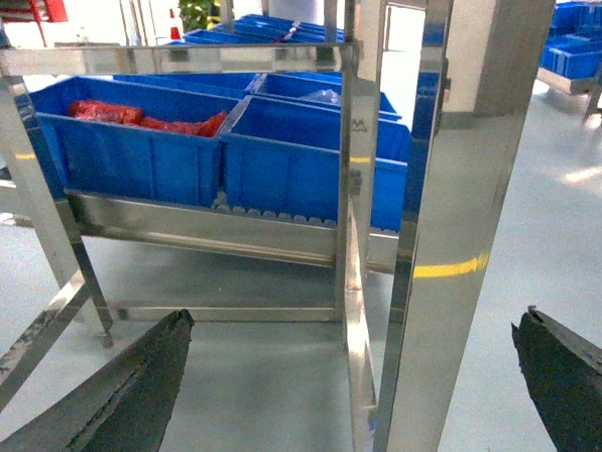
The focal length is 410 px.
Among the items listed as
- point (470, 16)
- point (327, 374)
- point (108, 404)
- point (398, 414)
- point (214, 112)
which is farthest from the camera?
point (214, 112)

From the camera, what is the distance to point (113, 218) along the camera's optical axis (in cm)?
91.3

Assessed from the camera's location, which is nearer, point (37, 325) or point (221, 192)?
point (37, 325)

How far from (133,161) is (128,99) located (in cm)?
34.8

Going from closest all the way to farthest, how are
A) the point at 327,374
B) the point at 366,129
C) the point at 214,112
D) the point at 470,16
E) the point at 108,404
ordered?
the point at 108,404 < the point at 470,16 < the point at 366,129 < the point at 327,374 < the point at 214,112

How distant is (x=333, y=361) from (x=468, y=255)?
2.563ft

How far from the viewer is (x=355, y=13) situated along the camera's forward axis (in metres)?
0.632

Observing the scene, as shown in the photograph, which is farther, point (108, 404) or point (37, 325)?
point (37, 325)

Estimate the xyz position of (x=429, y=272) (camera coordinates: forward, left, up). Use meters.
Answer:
(0.200, -0.064, -0.024)

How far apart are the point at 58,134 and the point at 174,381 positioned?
3.090 feet

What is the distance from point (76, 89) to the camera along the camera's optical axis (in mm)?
1110

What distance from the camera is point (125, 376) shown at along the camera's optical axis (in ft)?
0.254

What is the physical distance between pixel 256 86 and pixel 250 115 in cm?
26.9

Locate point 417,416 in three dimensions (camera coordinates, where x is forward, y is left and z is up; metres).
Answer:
(0.260, -0.076, -0.125)

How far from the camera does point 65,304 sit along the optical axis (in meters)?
0.802

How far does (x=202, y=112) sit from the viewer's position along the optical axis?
1.147 metres

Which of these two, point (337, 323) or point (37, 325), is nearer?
point (37, 325)

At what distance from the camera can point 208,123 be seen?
3.533 ft

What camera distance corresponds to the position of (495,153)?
173 millimetres

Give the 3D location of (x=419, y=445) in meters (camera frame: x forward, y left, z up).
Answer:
(0.278, -0.083, -0.154)

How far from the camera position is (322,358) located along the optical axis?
36.44 inches

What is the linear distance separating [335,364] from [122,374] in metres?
0.887

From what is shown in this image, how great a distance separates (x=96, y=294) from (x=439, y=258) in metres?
0.876
